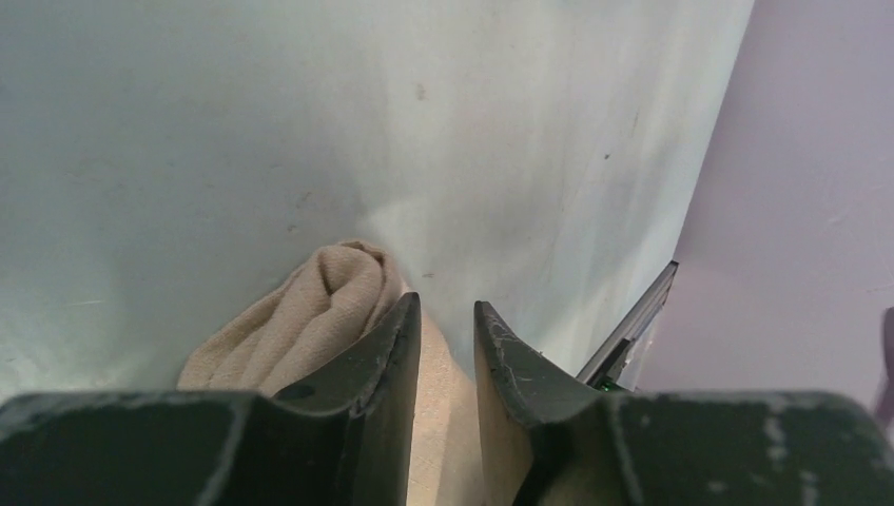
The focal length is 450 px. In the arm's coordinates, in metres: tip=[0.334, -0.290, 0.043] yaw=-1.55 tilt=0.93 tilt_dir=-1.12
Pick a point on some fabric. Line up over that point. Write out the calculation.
Fabric: at (339, 292)
Where the gripper would land: (399, 286)
Offset right in the picture ≈ -0.024 m
Offset up in the picture ≈ 0.010 m
Picture right, in the arm's axes = (cos(yaw), sin(yaw)) = (cos(-1.55), sin(-1.55)) = (0.021, -1.000)
Picture up, in the arm's axes = (-sin(yaw), cos(yaw)) = (1.000, 0.021)
Move = offset right × picture right + offset up × picture up = -0.024 × (0.021, -1.000) + 0.010 × (1.000, 0.021) = (0.009, 0.024) m
Goal = tip + move = (0.334, -0.290) + (0.009, 0.024) = (0.343, -0.266) m
Distance to move = √(0.009² + 0.024²) = 0.026 m
Lined up already (within 0.02 m)? 0.026 ≥ 0.02, so no
